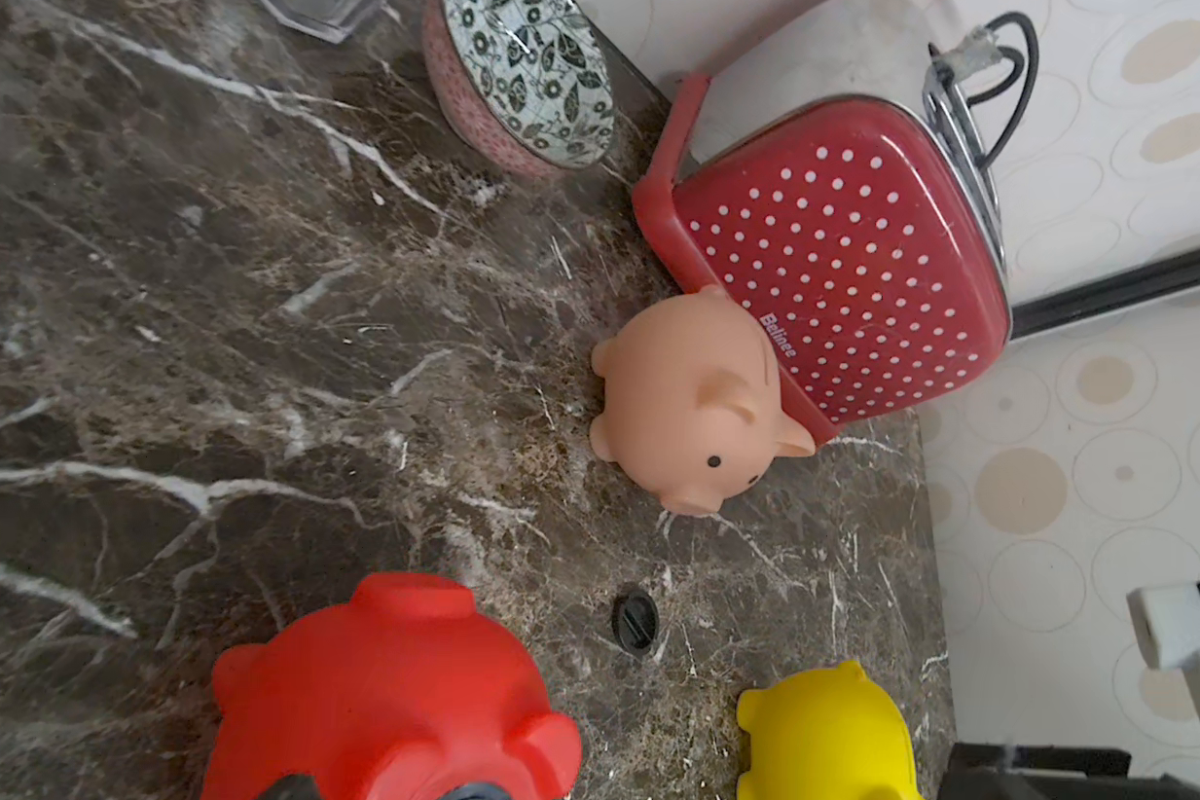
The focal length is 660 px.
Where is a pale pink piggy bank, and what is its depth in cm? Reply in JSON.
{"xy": [690, 426], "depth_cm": 34.2}
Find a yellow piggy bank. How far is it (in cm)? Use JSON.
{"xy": [826, 787], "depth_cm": 39.2}
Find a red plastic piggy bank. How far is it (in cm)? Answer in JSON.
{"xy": [392, 698], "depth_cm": 18.1}
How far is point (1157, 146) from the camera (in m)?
0.631
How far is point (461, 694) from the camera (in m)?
0.190
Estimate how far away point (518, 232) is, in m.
0.385
